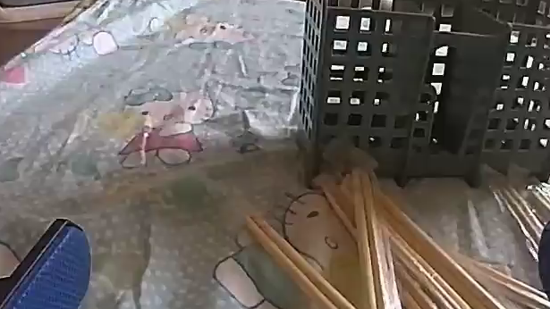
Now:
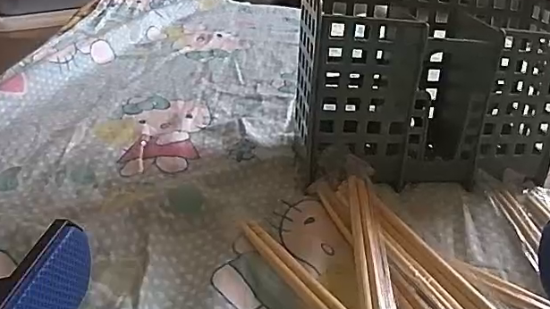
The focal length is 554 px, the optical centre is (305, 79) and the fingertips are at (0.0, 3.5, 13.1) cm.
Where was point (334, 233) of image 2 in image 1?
[338, 227]
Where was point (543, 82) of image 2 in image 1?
[548, 78]
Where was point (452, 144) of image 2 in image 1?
[457, 138]
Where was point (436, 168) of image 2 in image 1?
[441, 162]
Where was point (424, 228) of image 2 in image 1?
[428, 222]
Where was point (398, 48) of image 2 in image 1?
[403, 42]
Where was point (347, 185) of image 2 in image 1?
[351, 178]
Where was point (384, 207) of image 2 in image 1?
[388, 201]
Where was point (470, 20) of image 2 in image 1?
[476, 14]
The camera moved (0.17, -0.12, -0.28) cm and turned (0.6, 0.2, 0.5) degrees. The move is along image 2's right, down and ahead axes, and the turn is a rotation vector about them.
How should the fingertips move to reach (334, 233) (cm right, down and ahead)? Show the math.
In image 1: (338, 227)
Lens distortion: small
Without the rotation = (338, 227) rotated by (-0.6, -0.2, -0.5) degrees = (337, 233)
Disparity in x = 337 - 334 = 3 px, too small to triangulate
Depth by eye ≈ 28.0 cm
Right of the camera ≈ 1.5 cm
Down from the camera ≈ 8.0 cm
From the fingertips = (right, down, depth) - fingertips = (1.5, 8.0, 28.0) - (0.0, 3.5, 13.1) = (1.5, 4.5, 14.9) cm
Would closing now pinch that exact spot? no
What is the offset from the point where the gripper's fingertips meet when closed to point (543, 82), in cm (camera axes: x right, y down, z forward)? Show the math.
In image 1: (548, 78)
Lens distortion: too large to triangulate
Depth by eye ≈ 32.6 cm
Right of the camera ≈ 15.0 cm
Down from the camera ≈ 0.2 cm
From the fingertips = (right, down, depth) - fingertips = (15.0, 0.2, 32.6) - (0.0, 3.5, 13.1) = (15.0, -3.3, 19.5) cm
Would closing now pinch that exact spot? no
